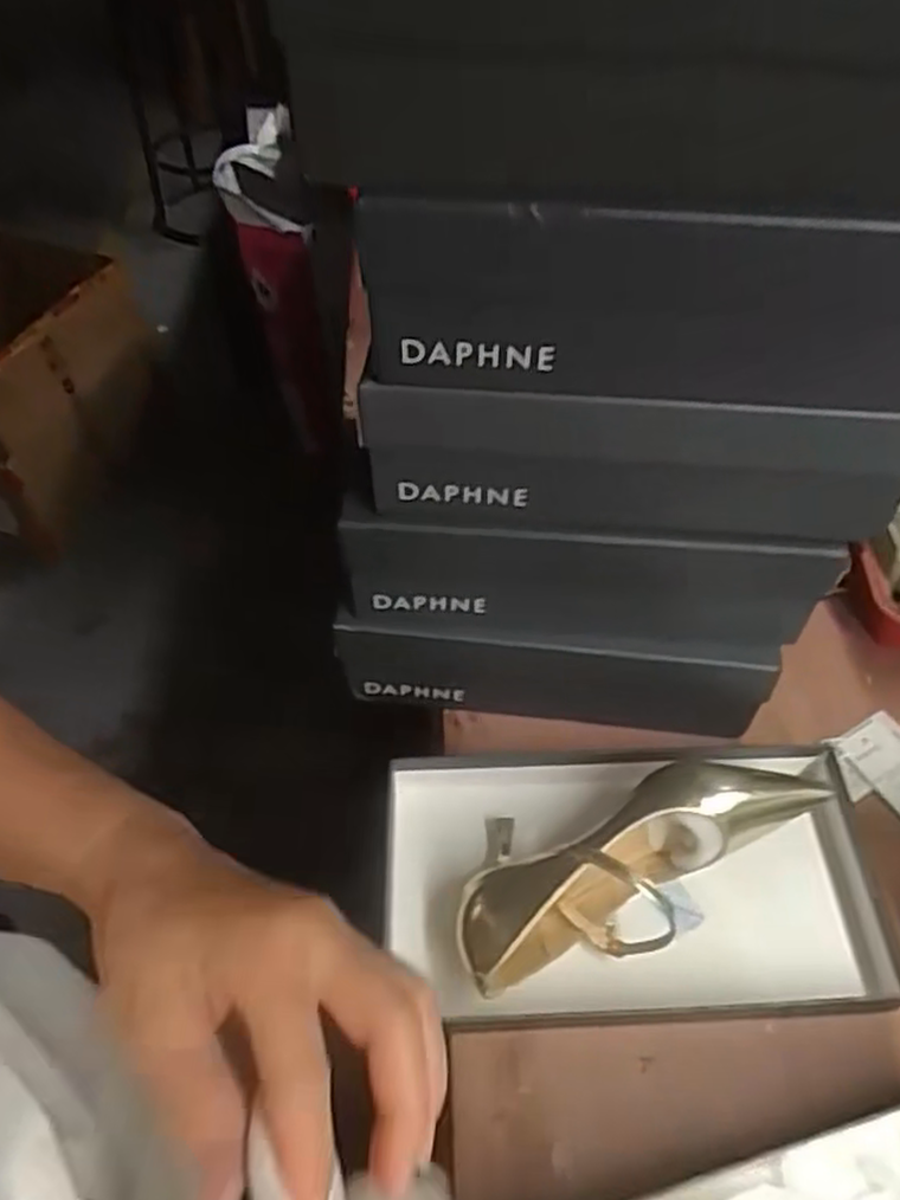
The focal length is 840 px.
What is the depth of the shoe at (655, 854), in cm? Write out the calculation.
Edges: (474, 982), (823, 782)
Real size parallel to the image plane ~ 25.0 cm
Apparent size = sqrt((823 - 474)**2 + (982 - 782)**2) = 402 px
Distance = focal length * real size / apparent size = 840 * 25.0 / 402 = 52.2 cm
